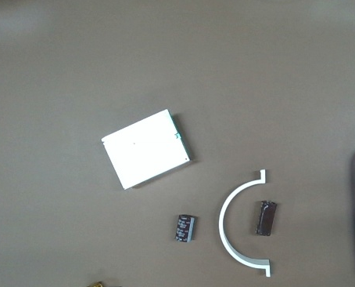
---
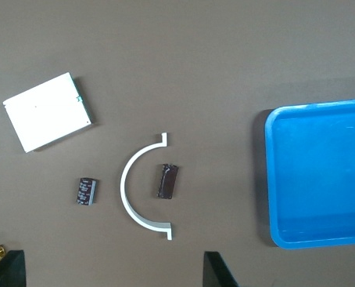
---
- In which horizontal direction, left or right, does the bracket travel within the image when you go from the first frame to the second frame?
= left
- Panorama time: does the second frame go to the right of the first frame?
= yes
